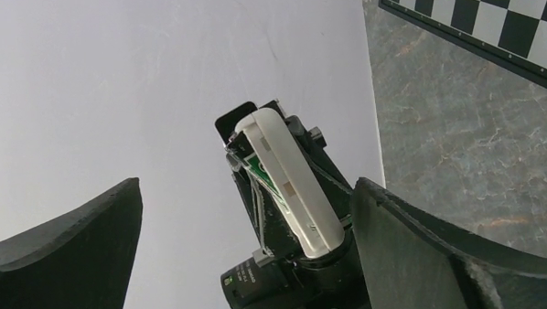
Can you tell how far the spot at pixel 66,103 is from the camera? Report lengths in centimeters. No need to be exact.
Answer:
Roughly 64 cm
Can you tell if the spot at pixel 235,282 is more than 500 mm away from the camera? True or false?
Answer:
False
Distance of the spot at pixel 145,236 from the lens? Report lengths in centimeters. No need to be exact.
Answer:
Roughly 70 cm
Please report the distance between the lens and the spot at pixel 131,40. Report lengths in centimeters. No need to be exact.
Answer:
Roughly 66 cm
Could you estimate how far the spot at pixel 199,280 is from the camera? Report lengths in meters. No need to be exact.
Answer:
Roughly 0.73 m
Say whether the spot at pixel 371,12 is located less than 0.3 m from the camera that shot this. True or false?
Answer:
False
